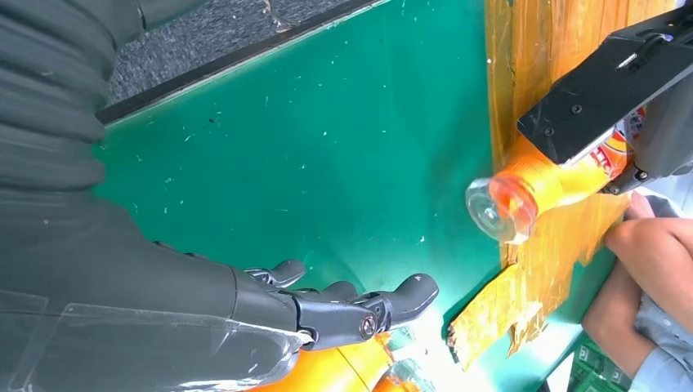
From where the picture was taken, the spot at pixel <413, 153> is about 27.9 centimeters away.
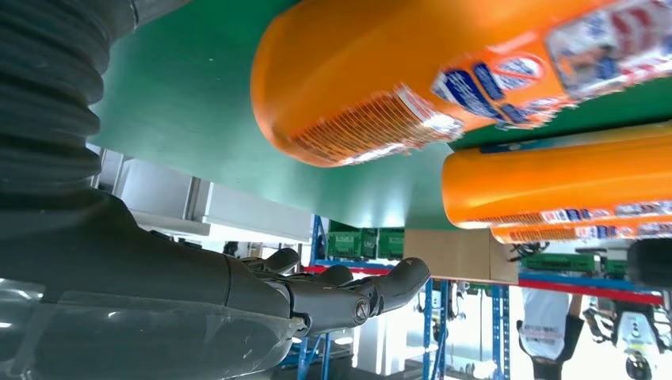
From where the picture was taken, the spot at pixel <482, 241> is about 73.1 centimeters away.
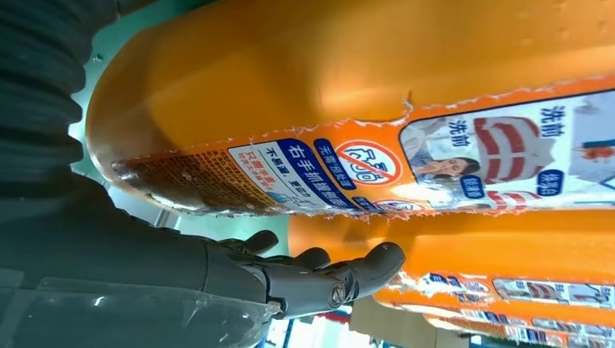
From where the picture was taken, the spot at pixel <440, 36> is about 6.1 centimeters away.
